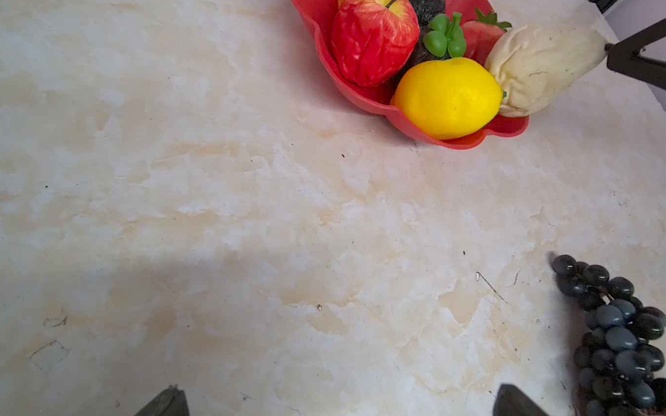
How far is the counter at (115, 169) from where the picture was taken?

Roughly 209 millimetres

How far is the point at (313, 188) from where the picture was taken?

Roughly 254 millimetres

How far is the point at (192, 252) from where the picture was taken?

Roughly 204 millimetres

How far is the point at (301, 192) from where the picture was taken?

Roughly 249 millimetres

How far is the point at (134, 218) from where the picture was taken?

Roughly 201 millimetres

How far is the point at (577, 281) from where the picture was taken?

Roughly 291 millimetres

